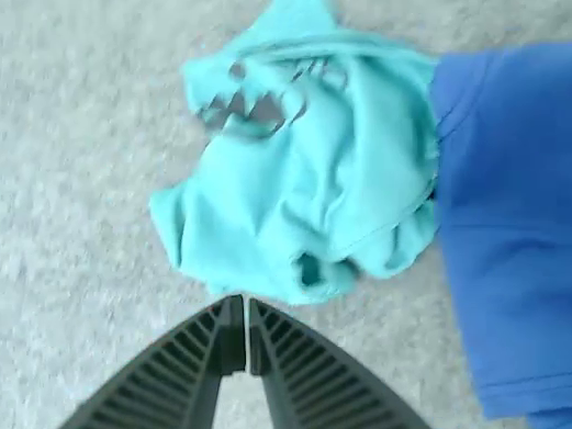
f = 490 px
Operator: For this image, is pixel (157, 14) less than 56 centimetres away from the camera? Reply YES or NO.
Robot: YES
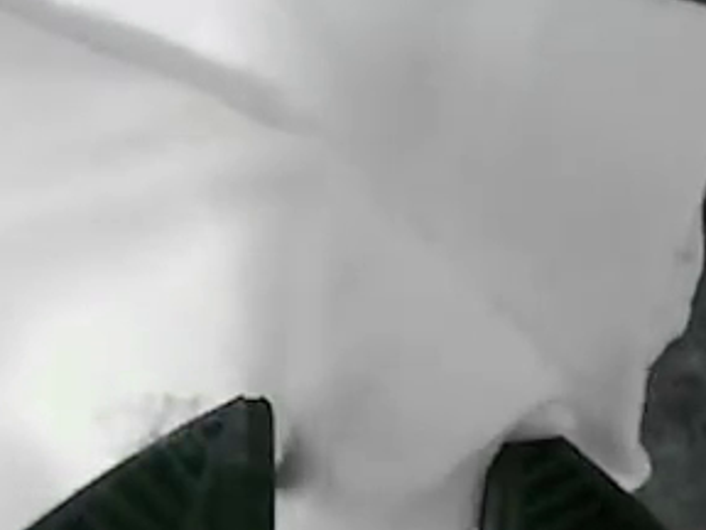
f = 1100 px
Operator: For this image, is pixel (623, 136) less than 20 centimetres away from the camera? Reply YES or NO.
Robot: YES
